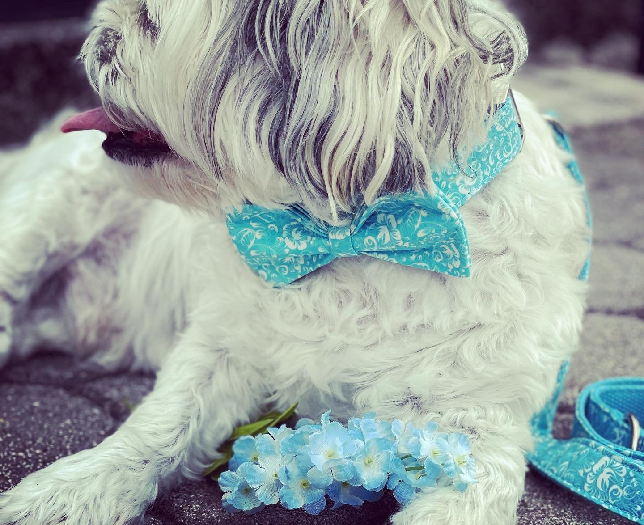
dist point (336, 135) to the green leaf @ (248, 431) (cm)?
About 15.5 cm, straight-line.
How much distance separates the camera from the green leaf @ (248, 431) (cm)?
I'd say 50.0 cm.
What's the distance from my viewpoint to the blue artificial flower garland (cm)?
Close to 42.1 cm.
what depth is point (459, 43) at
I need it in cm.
Approximately 42.9 cm.
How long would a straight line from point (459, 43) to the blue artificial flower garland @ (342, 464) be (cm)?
That's roughly 17.8 cm.
